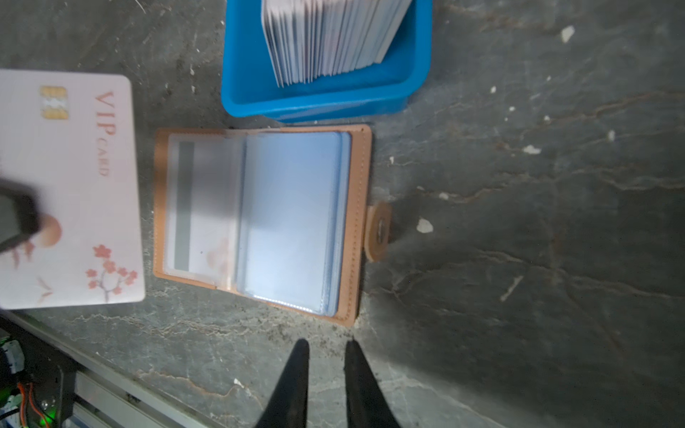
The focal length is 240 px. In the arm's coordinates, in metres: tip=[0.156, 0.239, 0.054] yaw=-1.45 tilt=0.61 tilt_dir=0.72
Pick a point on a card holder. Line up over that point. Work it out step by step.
Card holder: pixel (255, 239)
Spot straight below the gripper: (359, 314)
Offset right in the picture: about -0.068 m
Offset up in the picture: about 0.036 m
Picture right, in the arm's axes = (cos(yaw), sin(yaw)) = (cos(-1.45), sin(-1.45)) = (0.121, -0.993)
Picture up, in the arm's axes = (-sin(yaw), cos(yaw)) = (0.993, 0.121)
Move = offset right * picture right + offset up * picture up = -0.068 * (0.121, -0.993) + 0.036 * (0.993, 0.121) = (0.028, 0.072) m
Target = tip + move = (0.156, 0.239) + (0.028, 0.072) = (0.184, 0.311) m
Length of the move = sqrt(0.028^2 + 0.072^2) = 0.077 m
Lined up to begin with (within 0.02 m)? 0.077 >= 0.02, so no
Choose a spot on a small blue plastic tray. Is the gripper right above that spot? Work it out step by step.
Small blue plastic tray: pixel (248, 72)
Spot straight below the gripper: (359, 314)
Offset right in the picture: about -0.054 m
Offset up in the picture: about 0.122 m
Picture right, in the arm's axes = (cos(yaw), sin(yaw)) = (cos(-1.45), sin(-1.45)) = (0.121, -0.993)
Picture up, in the arm's axes = (-sin(yaw), cos(yaw)) = (0.993, 0.121)
Move = offset right * picture right + offset up * picture up = -0.054 * (0.121, -0.993) + 0.122 * (0.993, 0.121) = (0.115, 0.068) m
Target = tip + move = (0.156, 0.239) + (0.115, 0.068) = (0.271, 0.307) m
Length of the move = sqrt(0.115^2 + 0.068^2) = 0.134 m
Lined up (within 0.02 m)? 0.134 >= 0.02, so no
